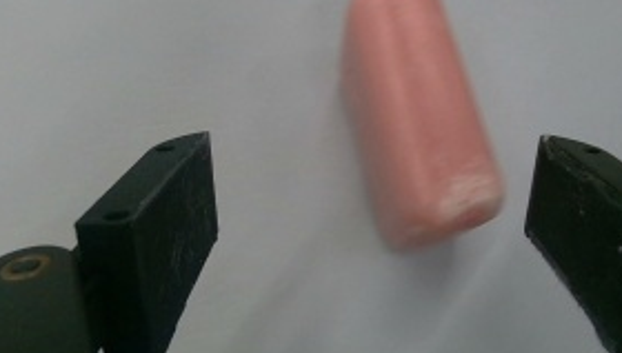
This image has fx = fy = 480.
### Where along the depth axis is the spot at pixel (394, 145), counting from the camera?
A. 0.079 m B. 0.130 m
B. 0.130 m

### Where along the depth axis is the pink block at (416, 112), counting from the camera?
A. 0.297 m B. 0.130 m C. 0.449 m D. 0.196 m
B. 0.130 m

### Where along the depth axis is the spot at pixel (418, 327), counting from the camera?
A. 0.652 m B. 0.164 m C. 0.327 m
B. 0.164 m

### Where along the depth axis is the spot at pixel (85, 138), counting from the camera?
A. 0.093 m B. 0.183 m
B. 0.183 m

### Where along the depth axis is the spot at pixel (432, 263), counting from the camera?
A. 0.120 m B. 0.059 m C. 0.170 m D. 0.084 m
C. 0.170 m

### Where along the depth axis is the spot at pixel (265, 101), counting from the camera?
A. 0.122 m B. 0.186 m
B. 0.186 m

